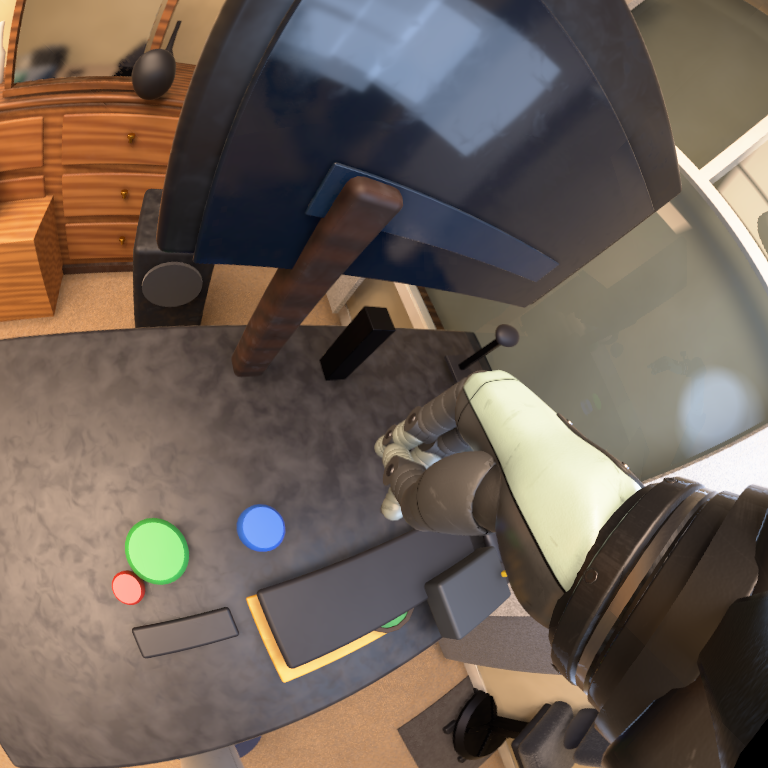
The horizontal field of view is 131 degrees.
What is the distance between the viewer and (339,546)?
53.4 cm

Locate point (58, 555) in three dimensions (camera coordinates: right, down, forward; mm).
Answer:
(-463, 244, 268)

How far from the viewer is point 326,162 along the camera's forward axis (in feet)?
0.76

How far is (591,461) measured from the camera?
7.2 centimetres

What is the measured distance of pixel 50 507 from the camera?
0.949 ft

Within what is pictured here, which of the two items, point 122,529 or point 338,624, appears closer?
point 122,529

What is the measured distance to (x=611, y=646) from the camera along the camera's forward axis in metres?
0.04

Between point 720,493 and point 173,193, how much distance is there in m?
0.34

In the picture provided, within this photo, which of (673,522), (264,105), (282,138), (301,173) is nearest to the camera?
(673,522)

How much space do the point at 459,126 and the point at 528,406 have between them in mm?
262

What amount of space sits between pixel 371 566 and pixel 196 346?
49.7 centimetres

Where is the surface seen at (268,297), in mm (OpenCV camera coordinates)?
(-149, -111, 404)

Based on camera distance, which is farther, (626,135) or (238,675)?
(238,675)

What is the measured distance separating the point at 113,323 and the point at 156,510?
1.18 metres

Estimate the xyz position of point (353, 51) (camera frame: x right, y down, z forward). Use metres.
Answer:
(-0.020, -0.220, 0.143)

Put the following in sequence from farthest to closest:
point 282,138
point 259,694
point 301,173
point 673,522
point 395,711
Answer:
point 395,711
point 259,694
point 301,173
point 282,138
point 673,522

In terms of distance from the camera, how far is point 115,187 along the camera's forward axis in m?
0.82

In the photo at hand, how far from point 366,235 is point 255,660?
59.7 cm

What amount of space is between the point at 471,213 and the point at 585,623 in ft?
1.29

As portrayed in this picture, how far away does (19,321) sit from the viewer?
80.2 centimetres

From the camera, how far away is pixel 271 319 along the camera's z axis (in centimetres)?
41.5

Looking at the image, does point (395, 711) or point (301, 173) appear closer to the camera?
point (301, 173)

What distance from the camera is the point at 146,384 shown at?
46.3cm
